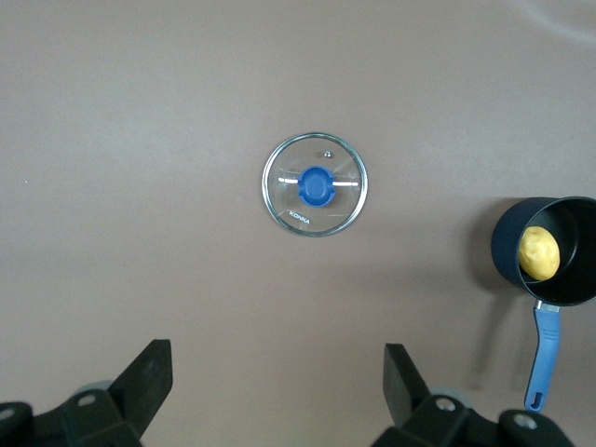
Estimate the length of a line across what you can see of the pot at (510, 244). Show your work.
Actual size ≈ 33.3 cm
Edge pixels: (543, 197), (543, 407)
Size in pixels = 407 - 197 = 210 px
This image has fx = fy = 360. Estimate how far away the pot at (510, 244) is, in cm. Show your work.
Distance from the camera = focal length * actual size / size in pixels = 360 * 33.3 / 210 = 57.1 cm
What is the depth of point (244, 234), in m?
0.610
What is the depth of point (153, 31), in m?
0.563
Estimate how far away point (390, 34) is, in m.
0.574
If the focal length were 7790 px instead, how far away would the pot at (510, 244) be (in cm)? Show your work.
Distance from the camera = focal length * actual size / size in pixels = 7790 * 33.3 / 210 = 1235.3 cm
